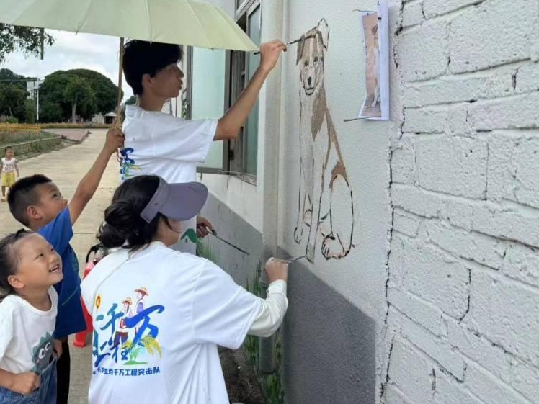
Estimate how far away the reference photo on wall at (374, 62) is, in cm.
177.4
